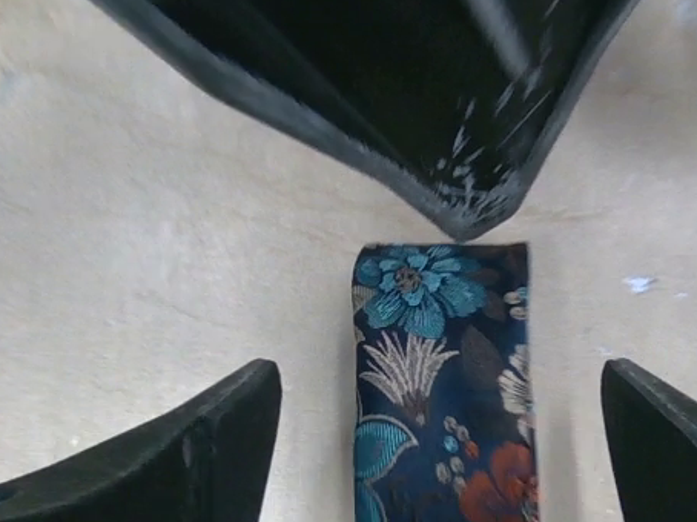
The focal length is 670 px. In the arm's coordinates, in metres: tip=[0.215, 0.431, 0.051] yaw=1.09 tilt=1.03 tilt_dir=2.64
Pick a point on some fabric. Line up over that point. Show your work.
Fabric: pixel (445, 478)
Spot straight below the gripper: (439, 372)
Error right in the image ≈ 0.001 m
Error up in the image ≈ -0.021 m
Image right, in the arm's axes = (cos(yaw), sin(yaw)) = (cos(1.09), sin(1.09)) = (0.462, 0.887)
Image up, in the arm's axes = (-sin(yaw), cos(yaw)) = (-0.887, 0.462)
Move = error right × image right + error up × image up = 0.001 × (0.462, 0.887) + (-0.021) × (-0.887, 0.462) = (0.019, -0.009) m
Goal = tip + move = (0.215, 0.431) + (0.019, -0.009) = (0.234, 0.422) m
Length of the move = √(0.019² + (-0.009)²) = 0.021 m
Lined up before the move (within 0.02 m)? 0.021 ≥ 0.02, so no
